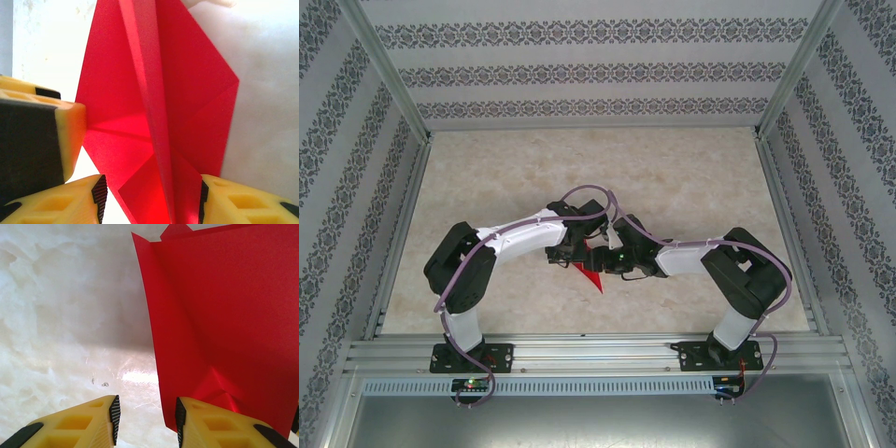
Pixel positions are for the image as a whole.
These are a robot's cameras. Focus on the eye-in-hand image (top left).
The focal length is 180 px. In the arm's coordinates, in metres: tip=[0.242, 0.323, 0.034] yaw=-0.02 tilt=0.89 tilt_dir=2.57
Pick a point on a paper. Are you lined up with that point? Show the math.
Paper: at (187, 102)
Where the gripper would land if lowered straight down: (165, 177)
Gap right in the picture ≈ 0.011 m
Gap up in the picture ≈ 0.040 m
Picture right, in the arm's axes = (cos(yaw), sin(yaw)) = (cos(-0.02), sin(-0.02)) = (1.000, -0.020)
Picture up, in the arm's axes = (-sin(yaw), cos(yaw)) = (0.020, 1.000)
Move = gap right * picture right + gap up * picture up = 0.011 * (1.000, -0.020) + 0.040 * (0.020, 1.000) = (0.012, 0.040) m
Target = tip + move = (0.242, 0.323) + (0.012, 0.040) = (0.254, 0.363) m
Distance to move = sqrt(0.012^2 + 0.040^2) = 0.042 m
Lined up (within 0.02 m)? 0.042 >= 0.02, so no
